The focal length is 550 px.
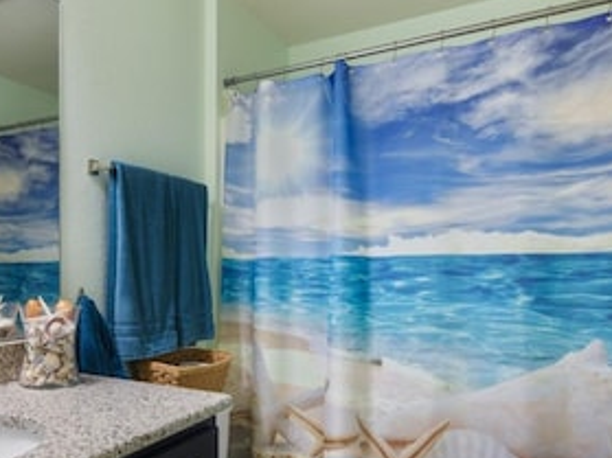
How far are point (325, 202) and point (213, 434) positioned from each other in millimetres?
1048

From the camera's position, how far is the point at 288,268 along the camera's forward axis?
2065 mm

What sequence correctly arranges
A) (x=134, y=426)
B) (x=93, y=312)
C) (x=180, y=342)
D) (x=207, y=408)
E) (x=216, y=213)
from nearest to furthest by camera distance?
1. (x=134, y=426)
2. (x=207, y=408)
3. (x=93, y=312)
4. (x=180, y=342)
5. (x=216, y=213)

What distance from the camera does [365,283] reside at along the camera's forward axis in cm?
201

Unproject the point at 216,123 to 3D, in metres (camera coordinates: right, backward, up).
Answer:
(-0.37, -2.16, 0.41)

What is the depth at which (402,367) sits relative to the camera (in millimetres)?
1954

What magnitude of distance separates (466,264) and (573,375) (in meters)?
0.42

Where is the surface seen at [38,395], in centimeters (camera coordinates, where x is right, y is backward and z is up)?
(-60, -111, -38)

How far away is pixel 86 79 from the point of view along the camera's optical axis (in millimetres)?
1506

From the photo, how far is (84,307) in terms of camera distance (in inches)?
54.3

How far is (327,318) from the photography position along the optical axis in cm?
202

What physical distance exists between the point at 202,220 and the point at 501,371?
41.7 inches

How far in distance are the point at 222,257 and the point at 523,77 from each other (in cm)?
113

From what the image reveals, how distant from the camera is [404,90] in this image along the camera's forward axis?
2.03 m

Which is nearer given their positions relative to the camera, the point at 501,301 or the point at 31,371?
the point at 31,371

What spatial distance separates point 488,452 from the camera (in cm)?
187

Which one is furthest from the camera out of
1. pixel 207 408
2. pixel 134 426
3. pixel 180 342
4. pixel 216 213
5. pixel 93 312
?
pixel 216 213

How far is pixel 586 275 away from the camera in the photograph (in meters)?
1.85

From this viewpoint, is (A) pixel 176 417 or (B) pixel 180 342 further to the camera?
(B) pixel 180 342

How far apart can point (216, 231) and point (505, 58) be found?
1087 millimetres

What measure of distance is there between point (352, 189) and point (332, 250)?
22 centimetres

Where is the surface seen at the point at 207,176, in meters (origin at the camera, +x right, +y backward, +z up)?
(-0.40, -2.14, 0.21)

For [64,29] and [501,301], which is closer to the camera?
[64,29]
